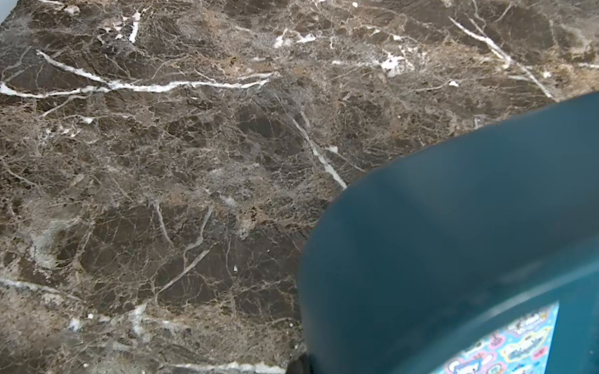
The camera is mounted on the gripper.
Question: From this vantage point, how far off is the point at column 163, row 171?
Answer: around 303 millimeters

Question: How far is the point at column 140, row 68 to the point at column 85, row 151?
Answer: around 91 millimeters

Question: Who's closer to the camera, the point at column 140, row 68 or the point at column 125, row 237?
Answer: the point at column 125, row 237

